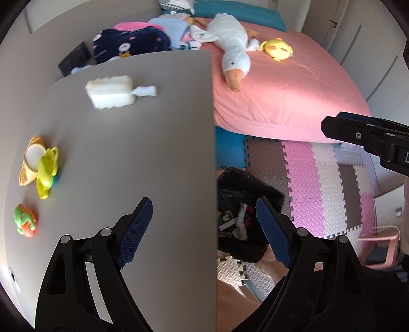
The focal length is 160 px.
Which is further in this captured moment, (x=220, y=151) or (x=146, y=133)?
(x=220, y=151)

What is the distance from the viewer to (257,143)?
3.474 feet

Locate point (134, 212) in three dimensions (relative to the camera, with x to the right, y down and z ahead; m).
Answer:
(-0.046, 0.032, 0.091)

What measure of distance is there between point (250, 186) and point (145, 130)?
0.694 metres

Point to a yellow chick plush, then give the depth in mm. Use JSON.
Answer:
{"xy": [277, 48], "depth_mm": 740}

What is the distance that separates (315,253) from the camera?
5.3 cm

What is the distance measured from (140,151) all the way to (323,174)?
1278mm

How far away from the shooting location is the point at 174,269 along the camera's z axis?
0.128m

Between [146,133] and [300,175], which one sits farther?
[300,175]

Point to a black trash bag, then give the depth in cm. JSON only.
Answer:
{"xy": [245, 194], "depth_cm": 87.0}

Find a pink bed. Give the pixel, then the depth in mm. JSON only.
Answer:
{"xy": [280, 89], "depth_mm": 696}

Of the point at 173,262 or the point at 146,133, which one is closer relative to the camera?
the point at 173,262

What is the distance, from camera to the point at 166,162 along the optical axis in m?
0.175

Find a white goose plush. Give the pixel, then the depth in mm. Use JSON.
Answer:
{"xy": [234, 56], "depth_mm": 610}

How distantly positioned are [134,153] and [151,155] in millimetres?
22

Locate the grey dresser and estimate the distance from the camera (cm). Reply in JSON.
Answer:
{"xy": [153, 158], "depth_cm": 17.6}

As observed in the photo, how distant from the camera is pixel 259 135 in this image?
39.89 inches

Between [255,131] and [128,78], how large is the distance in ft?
2.964

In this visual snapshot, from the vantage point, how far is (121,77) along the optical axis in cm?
18.1

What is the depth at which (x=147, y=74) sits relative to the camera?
0.245 metres

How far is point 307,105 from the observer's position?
2.430ft

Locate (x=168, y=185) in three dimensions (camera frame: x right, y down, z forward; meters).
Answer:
(-0.039, 0.025, 0.164)
